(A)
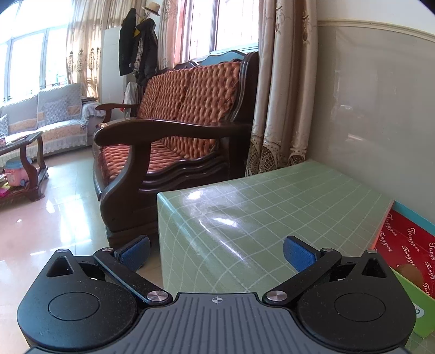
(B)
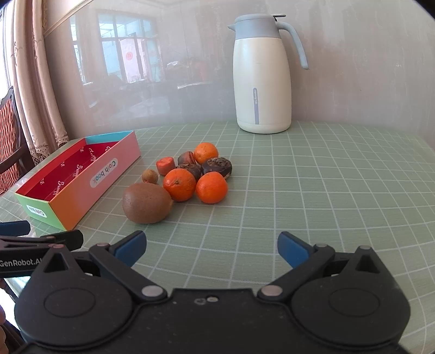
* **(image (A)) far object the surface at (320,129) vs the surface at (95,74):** The surface at (95,74).
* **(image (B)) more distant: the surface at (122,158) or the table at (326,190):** The surface at (122,158).
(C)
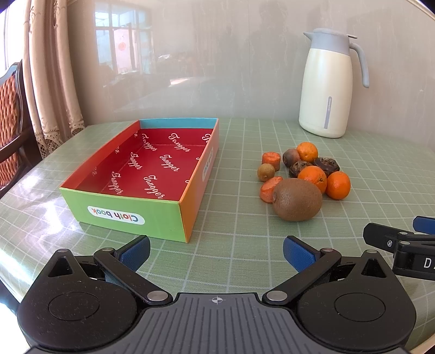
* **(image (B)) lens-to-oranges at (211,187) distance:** 243 mm.
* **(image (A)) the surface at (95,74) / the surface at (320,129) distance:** 3345 mm.
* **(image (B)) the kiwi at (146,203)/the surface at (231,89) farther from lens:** The surface at (231,89).
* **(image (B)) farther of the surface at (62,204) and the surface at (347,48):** The surface at (347,48).
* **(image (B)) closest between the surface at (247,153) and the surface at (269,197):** The surface at (269,197).
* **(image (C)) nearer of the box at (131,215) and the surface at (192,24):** The box at (131,215).
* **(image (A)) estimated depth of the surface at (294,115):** 646 mm.
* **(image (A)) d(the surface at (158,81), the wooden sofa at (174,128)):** 1225 mm.
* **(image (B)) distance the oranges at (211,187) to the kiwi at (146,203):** 78 mm.
